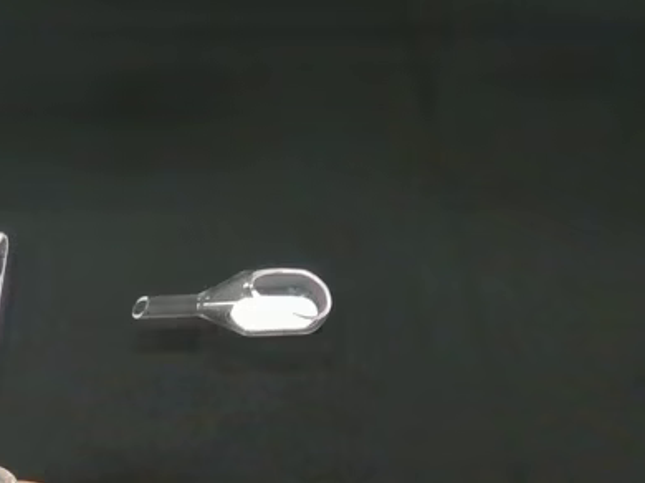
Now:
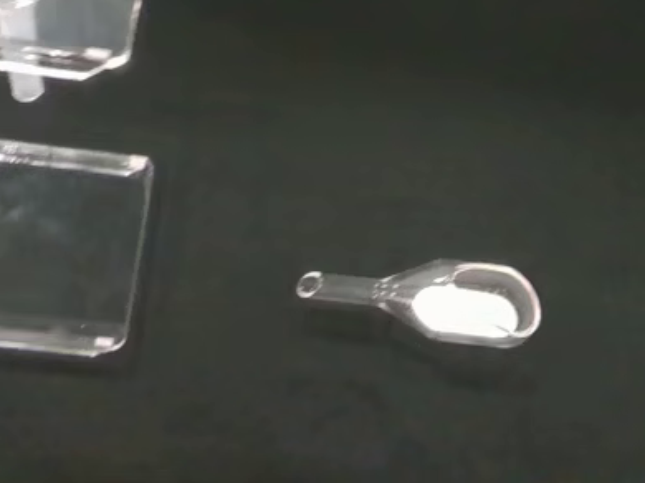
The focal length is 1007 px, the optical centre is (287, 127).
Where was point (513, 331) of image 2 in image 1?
[313, 320]
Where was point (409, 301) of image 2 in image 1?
[225, 309]
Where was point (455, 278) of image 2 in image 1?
[256, 284]
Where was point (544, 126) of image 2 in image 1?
[336, 166]
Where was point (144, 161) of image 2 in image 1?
[1, 236]
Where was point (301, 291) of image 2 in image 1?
[135, 314]
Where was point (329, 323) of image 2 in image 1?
[161, 337]
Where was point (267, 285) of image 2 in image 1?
[108, 316]
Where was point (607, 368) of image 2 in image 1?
[393, 339]
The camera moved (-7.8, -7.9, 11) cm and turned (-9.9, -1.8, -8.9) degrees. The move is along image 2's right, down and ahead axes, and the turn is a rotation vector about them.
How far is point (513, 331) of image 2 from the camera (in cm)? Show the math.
Match in image 1: (313, 320)
Lens distortion: small
Corrected for the turn = (313, 320) rotated by (9.9, 1.8, 8.9) degrees = (328, 149)
Disparity in x = 328 − 513 = -185 px
Pixels from centre = 328 − 287 = 41 px
Depth = (focal length × move right − pixels from centre × move ahead) ÷ disparity = (1007 × (-7.8) − 41 × 11) ÷ (-185) = (-7854.6 − 451) ÷ (-185) = -8305.6 ÷ (-185) = 44.9 cm
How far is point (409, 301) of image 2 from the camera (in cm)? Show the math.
Match in image 1: (225, 309)
Lens distortion: small
Corrected for the turn = (225, 309) rotated by (9.9, 1.8, 8.9) degrees = (244, 124)
Disparity in y = 124 − 301 = -177 px
Pixels from centre = 124 − 127 = -3 px
Depth = (focal length × move down − pixels from centre × move ahead) ÷ disparity = (1007 × (-7.9) − (-3) × 11) ÷ (-177) = (-7955.3 − (-33)) ÷ (-177) = -7922.3 ÷ (-177) = 44.8 cm
